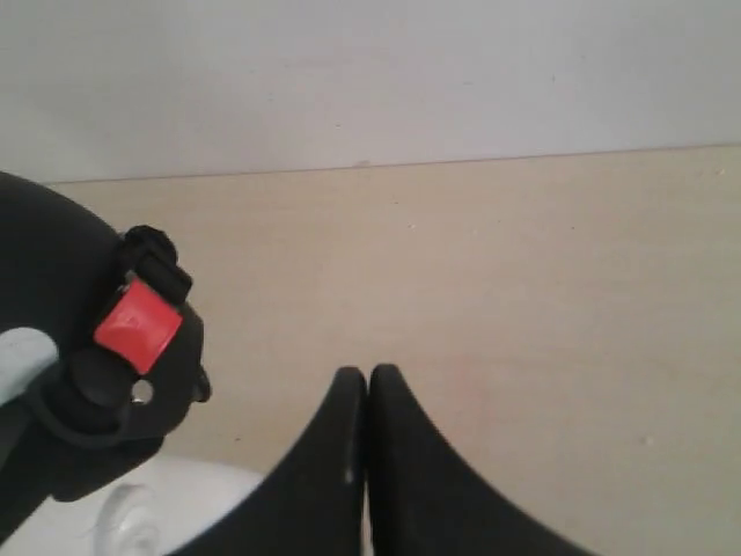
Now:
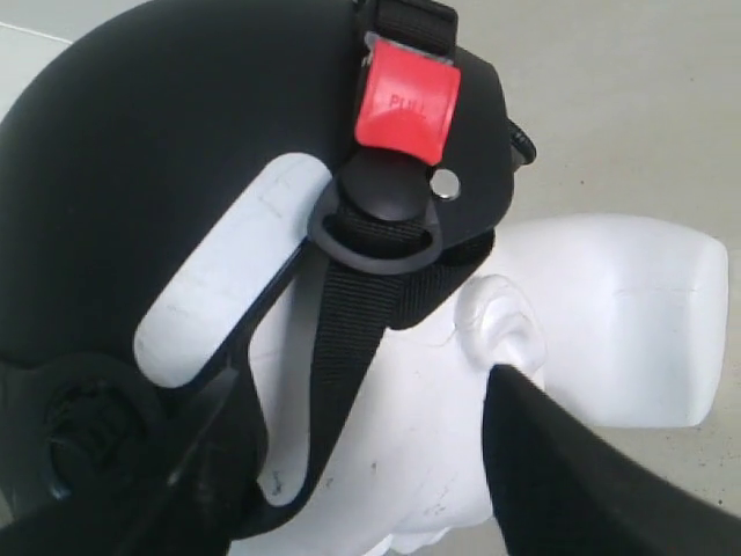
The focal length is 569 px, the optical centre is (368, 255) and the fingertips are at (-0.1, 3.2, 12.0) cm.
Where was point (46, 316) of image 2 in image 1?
out of view
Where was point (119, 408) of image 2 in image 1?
out of view
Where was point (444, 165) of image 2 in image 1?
[147, 377]
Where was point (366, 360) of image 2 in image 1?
[22, 517]
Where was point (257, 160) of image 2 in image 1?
[1, 323]
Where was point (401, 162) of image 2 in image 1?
[119, 365]
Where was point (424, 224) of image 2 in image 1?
[118, 415]
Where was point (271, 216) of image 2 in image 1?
out of view
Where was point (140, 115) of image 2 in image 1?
out of view
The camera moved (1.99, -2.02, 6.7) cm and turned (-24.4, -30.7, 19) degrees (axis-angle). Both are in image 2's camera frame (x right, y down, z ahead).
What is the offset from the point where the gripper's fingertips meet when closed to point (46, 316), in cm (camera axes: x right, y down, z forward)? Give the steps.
Match in image 1: out of view, so can't triangulate
Depth ≈ 15.2 cm
Right of the camera = (x - centre x) · depth / focal length = (46 - 368) · 15.2 / 569 = -8.6 cm
Down from the camera = (y - centre y) · depth / focal length = (316 - 255) · 15.2 / 569 = 1.6 cm
From the fingertips = (right, down, depth) - fingertips = (-8.6, 1.6, 15.2) - (-0.1, 3.2, 12.0) = (-8.5, -1.6, 3.2) cm
Between the fingers? no
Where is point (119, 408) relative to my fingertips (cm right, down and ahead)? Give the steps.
Match in image 1: out of view, so can't triangulate
Depth ≈ 13.8 cm
Right of the camera = (x - centre x) · depth / focal length = (119 - 368) · 13.8 / 569 = -6.0 cm
Down from the camera = (y - centre y) · depth / focal length = (408 - 255) · 13.8 / 569 = 3.7 cm
From the fingertips = (right, down, depth) - fingertips = (-6.0, 3.7, 13.8) - (-0.1, 3.2, 12.0) = (-5.9, 0.5, 1.8) cm
Between the fingers? no
